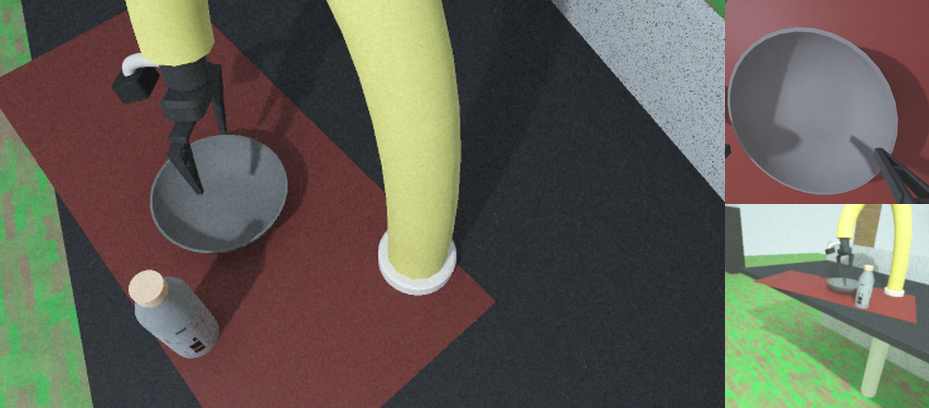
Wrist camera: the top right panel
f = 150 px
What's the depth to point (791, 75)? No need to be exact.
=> 16cm
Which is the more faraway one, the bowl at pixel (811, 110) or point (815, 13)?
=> the bowl at pixel (811, 110)
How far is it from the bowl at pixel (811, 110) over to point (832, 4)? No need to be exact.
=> 11cm
